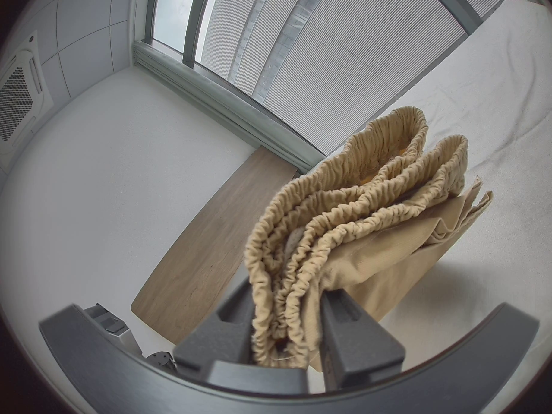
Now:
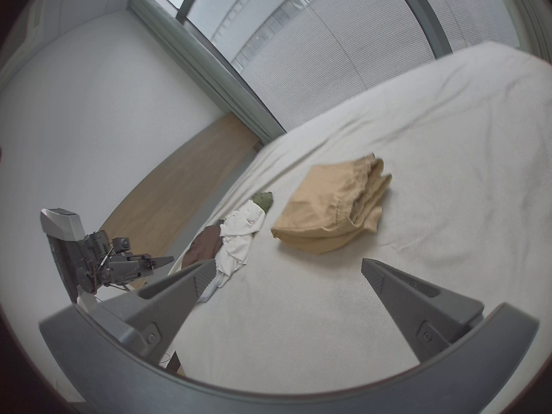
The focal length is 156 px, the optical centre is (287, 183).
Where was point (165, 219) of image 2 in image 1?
[208, 277]
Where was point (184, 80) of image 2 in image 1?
[207, 123]
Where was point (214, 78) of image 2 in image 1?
[236, 115]
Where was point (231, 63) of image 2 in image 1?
[251, 96]
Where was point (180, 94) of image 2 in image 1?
[206, 138]
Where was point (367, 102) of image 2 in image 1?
[422, 103]
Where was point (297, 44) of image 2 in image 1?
[315, 56]
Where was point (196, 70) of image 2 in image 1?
[217, 111]
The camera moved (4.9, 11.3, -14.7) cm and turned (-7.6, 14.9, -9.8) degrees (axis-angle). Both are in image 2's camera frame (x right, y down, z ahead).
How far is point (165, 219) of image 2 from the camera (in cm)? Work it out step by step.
Same point in image 1: (208, 277)
Lens distortion: too large to triangulate
Depth ≈ 79.5 cm
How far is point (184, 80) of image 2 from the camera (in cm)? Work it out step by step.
Same point in image 1: (207, 123)
Lens distortion: too large to triangulate
Depth ≈ 111.0 cm
